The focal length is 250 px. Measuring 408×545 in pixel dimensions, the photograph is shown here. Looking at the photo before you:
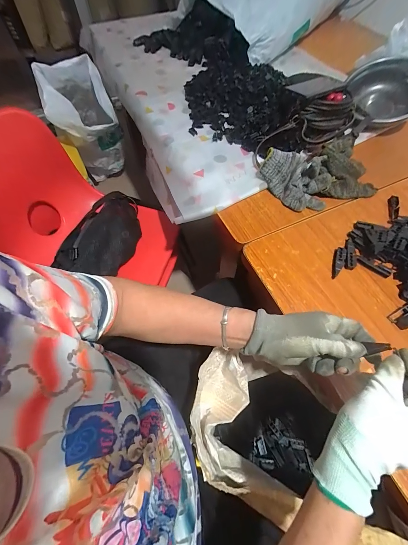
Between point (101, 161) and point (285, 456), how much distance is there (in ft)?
4.313

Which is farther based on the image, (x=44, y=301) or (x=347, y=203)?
(x=347, y=203)

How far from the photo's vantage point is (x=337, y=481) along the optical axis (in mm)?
231

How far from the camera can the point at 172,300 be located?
34.1 cm

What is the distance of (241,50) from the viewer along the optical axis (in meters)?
0.721

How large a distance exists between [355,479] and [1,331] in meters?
0.327

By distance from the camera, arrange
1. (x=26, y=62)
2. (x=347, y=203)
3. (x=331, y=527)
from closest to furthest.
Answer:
(x=331, y=527) → (x=347, y=203) → (x=26, y=62)

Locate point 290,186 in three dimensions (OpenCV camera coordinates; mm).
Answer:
(177, -176, 508)

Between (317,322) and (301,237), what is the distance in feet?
0.751

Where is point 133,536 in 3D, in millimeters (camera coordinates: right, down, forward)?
(-57, 215, 203)

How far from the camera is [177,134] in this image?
630mm

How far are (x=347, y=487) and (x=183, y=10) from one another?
3.931 feet

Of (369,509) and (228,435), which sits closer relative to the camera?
(369,509)

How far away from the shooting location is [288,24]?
29.64 inches

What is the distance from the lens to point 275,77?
730 mm

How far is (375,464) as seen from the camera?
22.9 cm

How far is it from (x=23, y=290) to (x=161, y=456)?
0.874 ft

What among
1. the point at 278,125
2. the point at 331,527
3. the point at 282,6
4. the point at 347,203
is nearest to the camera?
the point at 331,527

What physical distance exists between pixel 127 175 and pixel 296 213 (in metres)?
1.130

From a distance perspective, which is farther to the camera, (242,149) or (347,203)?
(242,149)

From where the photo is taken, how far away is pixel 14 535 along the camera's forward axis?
14.7cm

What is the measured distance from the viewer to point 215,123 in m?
0.658

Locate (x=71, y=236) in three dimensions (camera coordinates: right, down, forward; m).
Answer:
(-0.346, -0.094, 0.648)
